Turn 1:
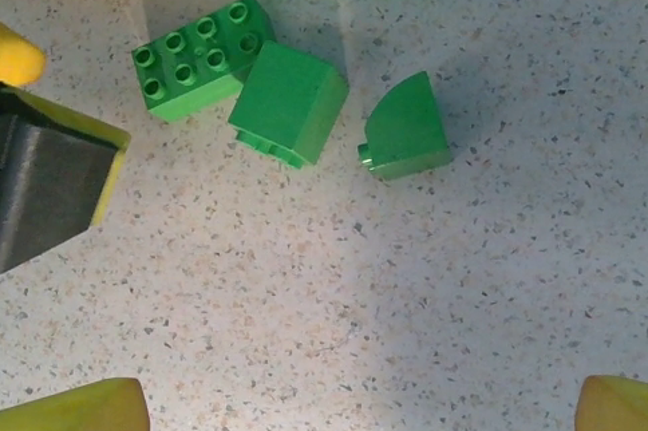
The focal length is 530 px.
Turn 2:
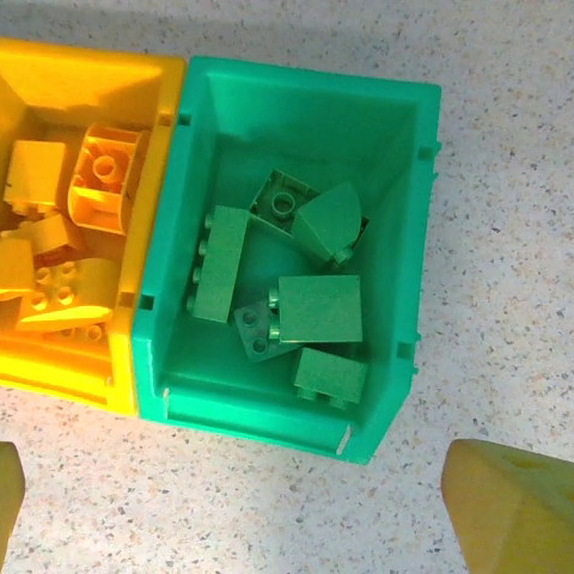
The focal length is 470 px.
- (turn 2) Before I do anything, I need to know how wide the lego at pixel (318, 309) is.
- About 38 millimetres.
